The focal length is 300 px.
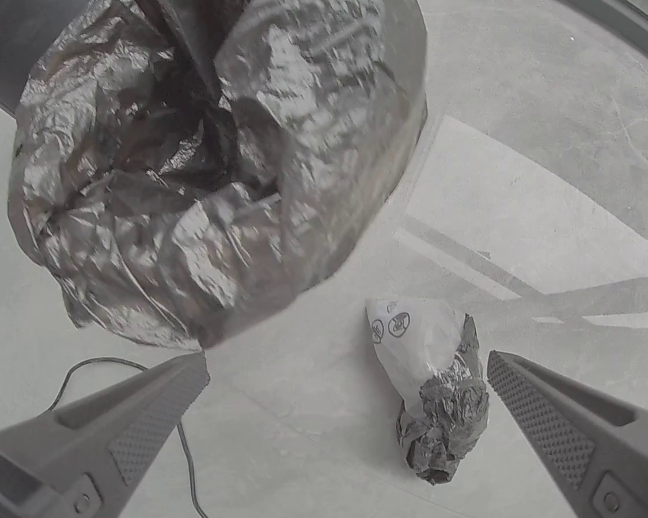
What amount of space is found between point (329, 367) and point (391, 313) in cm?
9.3

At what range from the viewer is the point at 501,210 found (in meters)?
0.317

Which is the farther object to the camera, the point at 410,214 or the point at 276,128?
the point at 410,214

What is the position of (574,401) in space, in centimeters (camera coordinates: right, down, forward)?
(6.1, 3.8, 5.7)

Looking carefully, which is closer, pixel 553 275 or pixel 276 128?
pixel 276 128

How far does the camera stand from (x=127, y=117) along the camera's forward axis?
0.164 metres

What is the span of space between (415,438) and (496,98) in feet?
1.388

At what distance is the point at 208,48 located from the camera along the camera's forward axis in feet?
0.557

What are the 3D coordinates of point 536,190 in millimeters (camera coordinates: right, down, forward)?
(268, -78, 315)

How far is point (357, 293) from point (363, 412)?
0.125 m

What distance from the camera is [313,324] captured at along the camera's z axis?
31.9 centimetres

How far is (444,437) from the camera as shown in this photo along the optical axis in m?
0.213

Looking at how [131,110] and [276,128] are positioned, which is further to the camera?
[131,110]

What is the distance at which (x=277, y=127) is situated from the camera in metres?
0.086

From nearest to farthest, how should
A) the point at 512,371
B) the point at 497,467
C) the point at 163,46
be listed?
the point at 512,371
the point at 163,46
the point at 497,467

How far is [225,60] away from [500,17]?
556 millimetres

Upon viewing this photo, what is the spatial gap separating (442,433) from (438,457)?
0.023m

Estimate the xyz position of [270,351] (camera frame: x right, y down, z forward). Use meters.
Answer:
(-0.057, 0.100, 0.317)

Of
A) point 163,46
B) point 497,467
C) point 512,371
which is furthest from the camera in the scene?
point 497,467

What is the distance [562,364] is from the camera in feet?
0.913

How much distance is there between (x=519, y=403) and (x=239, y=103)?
0.134 meters

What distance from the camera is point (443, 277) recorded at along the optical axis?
31.4cm

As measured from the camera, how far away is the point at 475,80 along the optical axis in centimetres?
34.5
